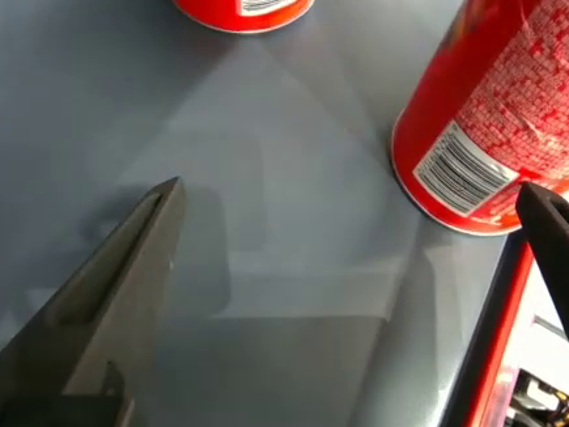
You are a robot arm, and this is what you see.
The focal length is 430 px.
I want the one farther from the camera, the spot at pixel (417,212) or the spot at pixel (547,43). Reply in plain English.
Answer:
The spot at pixel (417,212) is farther.
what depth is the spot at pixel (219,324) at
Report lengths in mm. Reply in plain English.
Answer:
It's roughly 139 mm from the lens.
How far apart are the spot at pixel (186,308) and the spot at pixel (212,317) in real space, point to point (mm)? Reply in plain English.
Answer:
Straight line: 9 mm.
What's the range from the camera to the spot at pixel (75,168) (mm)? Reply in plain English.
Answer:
157 mm from the camera.
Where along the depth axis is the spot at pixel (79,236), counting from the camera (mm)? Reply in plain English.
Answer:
The depth is 148 mm.
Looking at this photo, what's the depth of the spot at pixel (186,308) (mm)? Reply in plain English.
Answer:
Roughly 140 mm.
